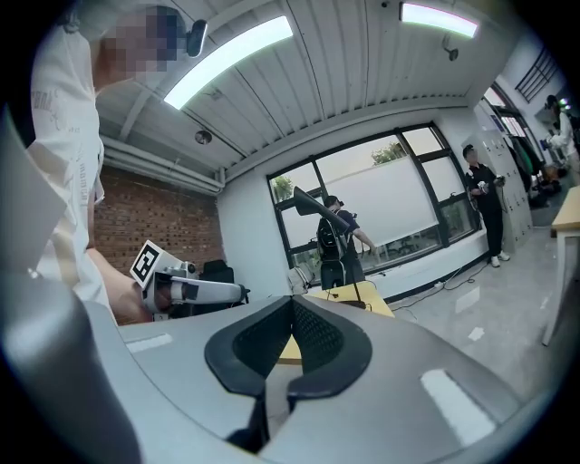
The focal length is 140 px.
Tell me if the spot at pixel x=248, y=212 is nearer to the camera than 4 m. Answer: Yes.
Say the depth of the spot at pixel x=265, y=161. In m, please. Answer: I'd estimate 2.224 m.
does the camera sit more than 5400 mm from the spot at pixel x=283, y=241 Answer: No.
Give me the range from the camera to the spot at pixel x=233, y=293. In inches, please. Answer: The camera is 6.5 in from the spot at pixel x=233, y=293.
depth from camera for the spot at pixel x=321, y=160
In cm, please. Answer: That's 222.9 cm.
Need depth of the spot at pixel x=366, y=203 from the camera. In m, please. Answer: 1.954 m or so.
